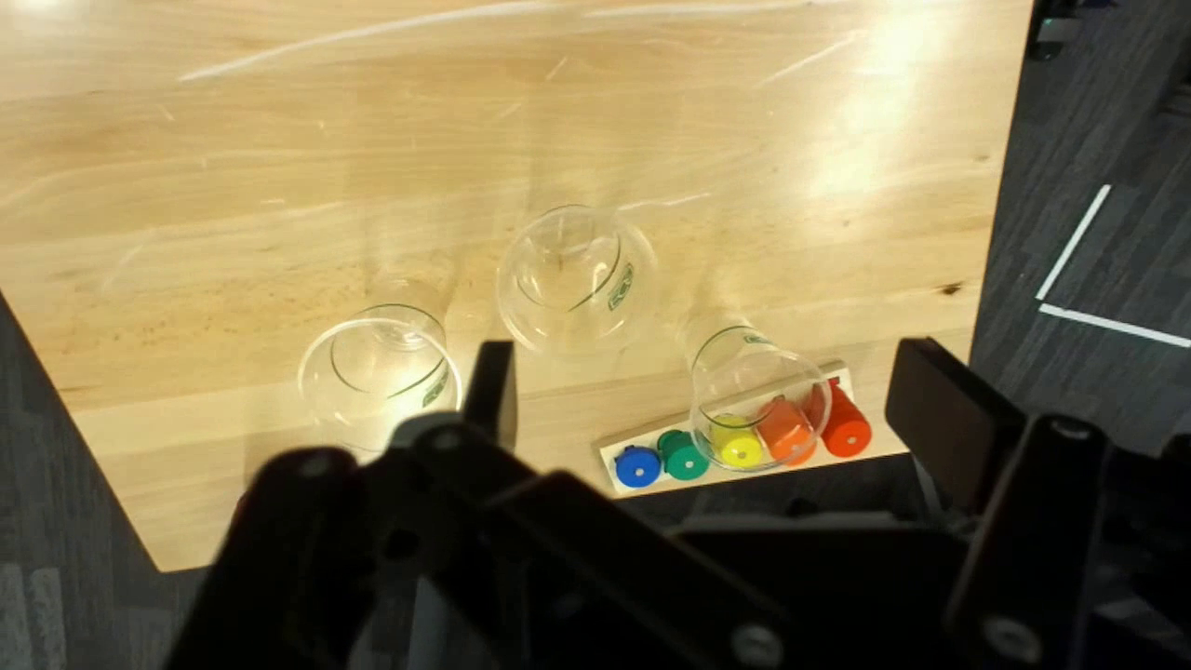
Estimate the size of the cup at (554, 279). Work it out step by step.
Actual size ≈ 11.9 cm
Opposite edges: (498, 279), (657, 279)
Size in pixels = 657 - 498 = 159 px
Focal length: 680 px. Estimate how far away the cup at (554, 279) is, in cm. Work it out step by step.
Depth = focal length × actual size / size in pixels = 680 × 11.9 / 159 = 50.9 cm
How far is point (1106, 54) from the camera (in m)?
1.375
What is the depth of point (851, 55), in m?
0.449
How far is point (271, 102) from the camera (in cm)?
42.2
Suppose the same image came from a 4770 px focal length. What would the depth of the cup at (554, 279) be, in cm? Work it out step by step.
Depth = focal length × actual size / size in pixels = 4770 × 11.9 / 159 = 357.0 cm
